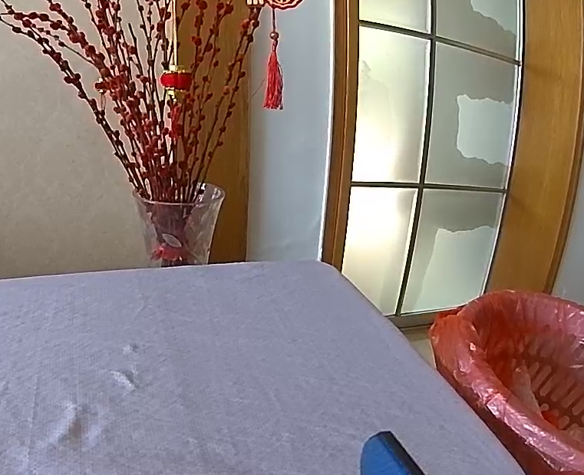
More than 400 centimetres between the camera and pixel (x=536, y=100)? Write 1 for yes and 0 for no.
0
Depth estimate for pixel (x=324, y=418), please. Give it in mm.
about 311 millimetres
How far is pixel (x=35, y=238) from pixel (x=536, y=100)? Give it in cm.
about 172.5 centimetres
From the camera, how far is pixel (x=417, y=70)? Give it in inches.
about 57.8 inches
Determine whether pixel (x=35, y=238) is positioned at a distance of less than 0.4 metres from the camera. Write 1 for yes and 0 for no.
0
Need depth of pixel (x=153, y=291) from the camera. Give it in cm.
about 46.2 centimetres
